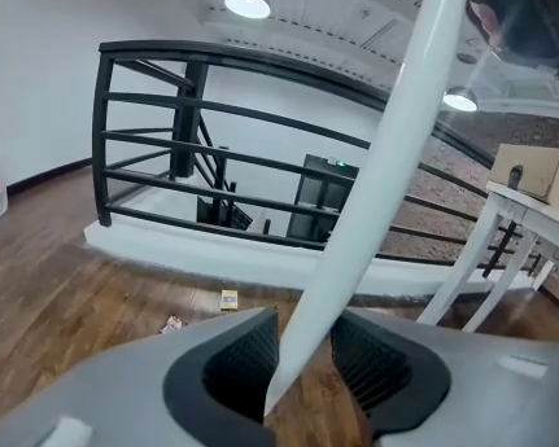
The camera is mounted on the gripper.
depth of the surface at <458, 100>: 1.7 m.
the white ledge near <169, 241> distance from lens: 0.9 m.
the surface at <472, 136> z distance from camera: 2.6 m.
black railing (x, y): <223, 56>
